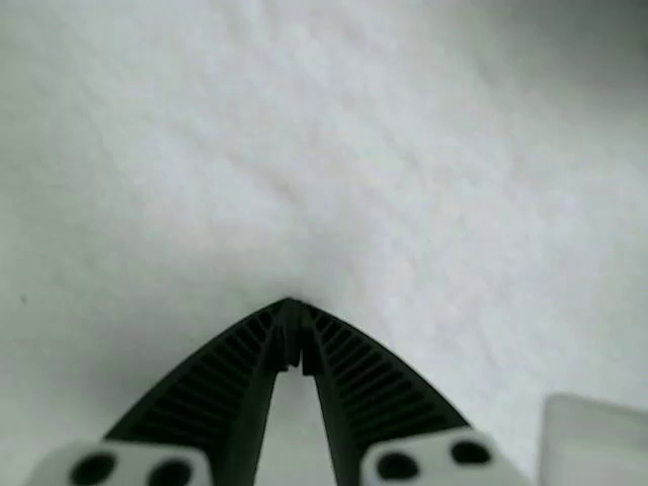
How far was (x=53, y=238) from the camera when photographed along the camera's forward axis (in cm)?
13.2

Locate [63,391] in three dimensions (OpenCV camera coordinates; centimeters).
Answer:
(-8.1, 4.6, 14.3)

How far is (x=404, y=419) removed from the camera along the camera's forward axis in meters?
0.084

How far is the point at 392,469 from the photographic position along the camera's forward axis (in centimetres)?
7.4

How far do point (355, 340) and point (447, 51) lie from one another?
3.38 inches

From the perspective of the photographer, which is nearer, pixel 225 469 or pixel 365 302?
pixel 225 469

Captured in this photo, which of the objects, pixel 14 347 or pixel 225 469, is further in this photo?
pixel 14 347

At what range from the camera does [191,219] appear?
13.7cm

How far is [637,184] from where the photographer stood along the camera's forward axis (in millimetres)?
144

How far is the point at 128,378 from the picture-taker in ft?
0.474

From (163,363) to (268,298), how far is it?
0.039 m

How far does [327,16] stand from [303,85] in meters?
0.019

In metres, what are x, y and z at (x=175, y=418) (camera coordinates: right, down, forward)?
(-0.027, 0.032, 0.084)

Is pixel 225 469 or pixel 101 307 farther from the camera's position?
pixel 101 307

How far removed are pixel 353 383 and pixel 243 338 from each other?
0.030 m

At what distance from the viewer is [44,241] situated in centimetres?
13.2

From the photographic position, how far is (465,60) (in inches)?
5.19

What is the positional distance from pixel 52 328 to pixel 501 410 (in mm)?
148

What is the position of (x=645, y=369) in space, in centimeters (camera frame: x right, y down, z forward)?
(11.0, 4.3, 15.7)

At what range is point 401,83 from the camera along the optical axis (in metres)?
0.133

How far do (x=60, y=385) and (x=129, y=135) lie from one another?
80 millimetres
